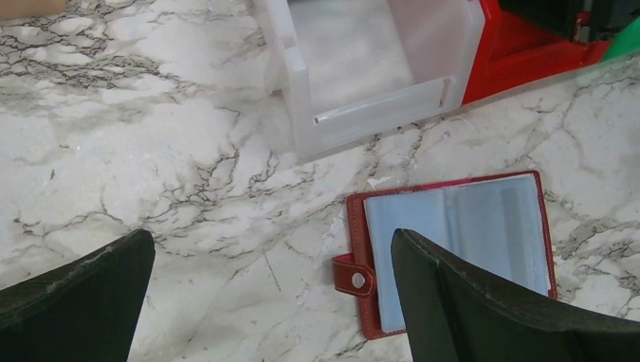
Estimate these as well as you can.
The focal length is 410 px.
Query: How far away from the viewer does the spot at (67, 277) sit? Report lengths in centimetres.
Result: 9.1 cm
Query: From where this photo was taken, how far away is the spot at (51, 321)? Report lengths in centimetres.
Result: 8.1 cm
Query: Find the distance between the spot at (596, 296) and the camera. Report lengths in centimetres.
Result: 34.1 cm
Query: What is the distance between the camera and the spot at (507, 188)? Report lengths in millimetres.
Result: 319 mm
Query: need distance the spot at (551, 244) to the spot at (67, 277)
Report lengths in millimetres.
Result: 337 mm
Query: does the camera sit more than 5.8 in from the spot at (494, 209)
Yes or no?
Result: Yes
